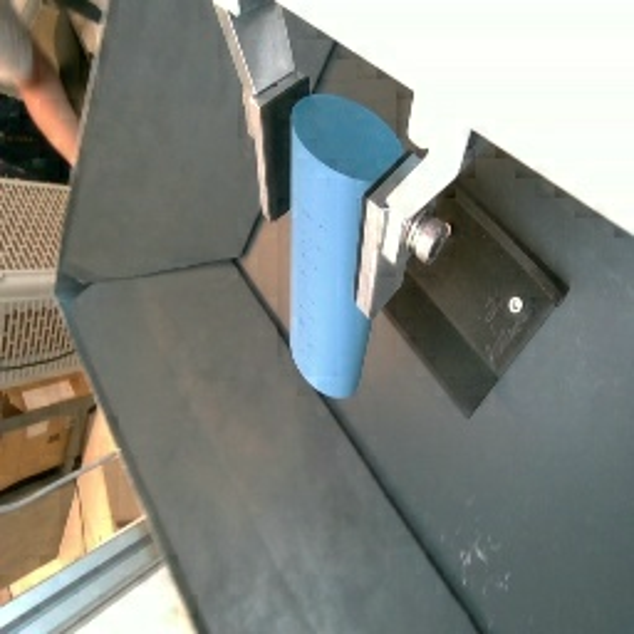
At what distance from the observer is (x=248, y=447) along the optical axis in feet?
1.406

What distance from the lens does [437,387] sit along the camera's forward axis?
1.221ft

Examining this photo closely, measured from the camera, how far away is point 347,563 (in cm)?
38.3

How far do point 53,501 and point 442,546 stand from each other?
9.475ft

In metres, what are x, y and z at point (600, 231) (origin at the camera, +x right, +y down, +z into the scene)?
(0.219, -0.048, 0.289)

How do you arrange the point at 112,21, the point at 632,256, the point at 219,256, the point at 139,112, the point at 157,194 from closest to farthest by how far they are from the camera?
the point at 632,256
the point at 112,21
the point at 139,112
the point at 157,194
the point at 219,256

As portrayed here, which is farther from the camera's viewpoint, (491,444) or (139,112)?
(139,112)

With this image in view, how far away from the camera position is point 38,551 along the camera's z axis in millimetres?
2713

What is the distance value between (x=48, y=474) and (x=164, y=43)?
2753mm

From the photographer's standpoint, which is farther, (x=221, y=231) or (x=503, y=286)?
(x=221, y=231)

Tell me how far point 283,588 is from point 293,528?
0.042 meters

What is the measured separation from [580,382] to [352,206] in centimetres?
27.7

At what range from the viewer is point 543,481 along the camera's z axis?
12.78 inches

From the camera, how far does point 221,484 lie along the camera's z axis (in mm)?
417

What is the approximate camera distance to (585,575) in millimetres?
312

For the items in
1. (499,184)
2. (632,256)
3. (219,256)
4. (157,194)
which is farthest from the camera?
(219,256)

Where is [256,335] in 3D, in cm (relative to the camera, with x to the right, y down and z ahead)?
(-6.5, 1.7, 47.3)

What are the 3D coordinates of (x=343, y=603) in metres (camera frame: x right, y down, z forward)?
(0.032, 0.208, 0.372)

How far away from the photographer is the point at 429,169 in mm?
99

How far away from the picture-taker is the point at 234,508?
0.408 metres

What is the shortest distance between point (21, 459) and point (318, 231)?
8.877ft

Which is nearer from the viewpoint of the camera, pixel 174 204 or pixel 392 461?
pixel 392 461

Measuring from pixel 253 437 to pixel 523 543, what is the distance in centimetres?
27.3
